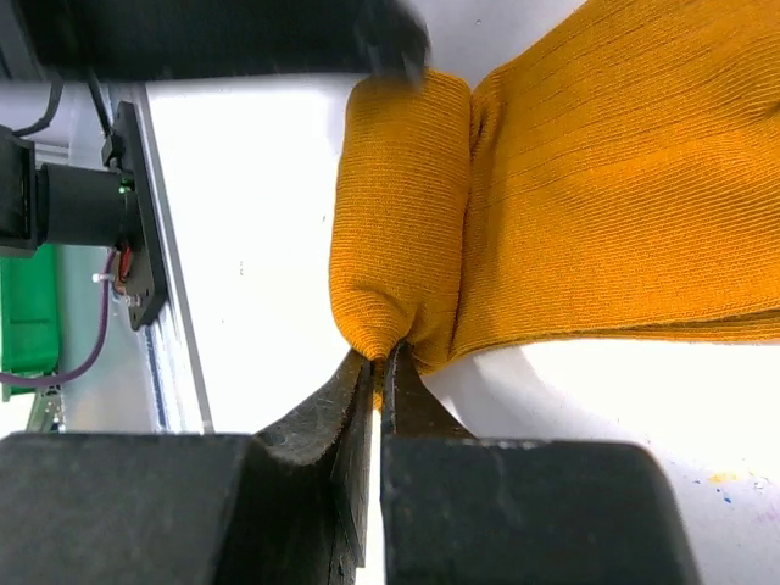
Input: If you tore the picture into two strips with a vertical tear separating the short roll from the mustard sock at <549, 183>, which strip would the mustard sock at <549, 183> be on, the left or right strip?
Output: right
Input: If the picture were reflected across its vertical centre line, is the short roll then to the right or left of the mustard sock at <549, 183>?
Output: right
